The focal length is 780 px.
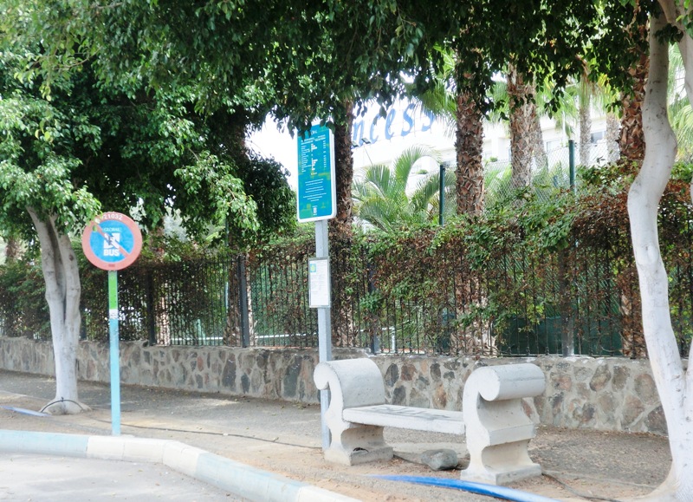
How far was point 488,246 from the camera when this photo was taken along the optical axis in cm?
982

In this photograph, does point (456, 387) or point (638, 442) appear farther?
point (456, 387)

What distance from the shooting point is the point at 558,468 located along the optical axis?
7039mm

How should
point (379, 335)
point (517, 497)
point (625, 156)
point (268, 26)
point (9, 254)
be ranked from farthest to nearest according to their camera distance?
point (9, 254) → point (379, 335) → point (625, 156) → point (268, 26) → point (517, 497)

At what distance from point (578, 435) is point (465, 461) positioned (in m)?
1.89

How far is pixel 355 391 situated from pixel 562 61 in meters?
4.40

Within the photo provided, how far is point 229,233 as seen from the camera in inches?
547

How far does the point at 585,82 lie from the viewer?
16.2 metres

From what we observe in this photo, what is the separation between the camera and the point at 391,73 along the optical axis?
736 centimetres

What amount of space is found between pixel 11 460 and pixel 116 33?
15.9ft

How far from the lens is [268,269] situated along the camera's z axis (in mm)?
12805

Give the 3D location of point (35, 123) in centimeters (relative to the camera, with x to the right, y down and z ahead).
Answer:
(-403, -165, 1010)

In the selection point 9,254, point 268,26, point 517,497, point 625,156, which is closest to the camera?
point 517,497

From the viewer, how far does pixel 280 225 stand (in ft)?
46.5

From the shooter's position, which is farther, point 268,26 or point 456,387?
point 456,387

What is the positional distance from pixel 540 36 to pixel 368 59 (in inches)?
107

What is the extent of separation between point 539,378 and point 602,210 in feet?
9.31

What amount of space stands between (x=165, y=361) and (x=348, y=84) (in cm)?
881

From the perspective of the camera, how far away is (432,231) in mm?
10492

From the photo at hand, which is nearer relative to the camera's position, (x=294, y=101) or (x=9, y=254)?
(x=294, y=101)

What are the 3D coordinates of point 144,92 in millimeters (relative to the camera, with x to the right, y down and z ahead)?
(-3081, -2415, 11898)

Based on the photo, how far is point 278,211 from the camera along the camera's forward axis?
14.0 metres

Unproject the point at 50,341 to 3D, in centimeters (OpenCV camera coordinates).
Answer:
(-705, 215, 1861)
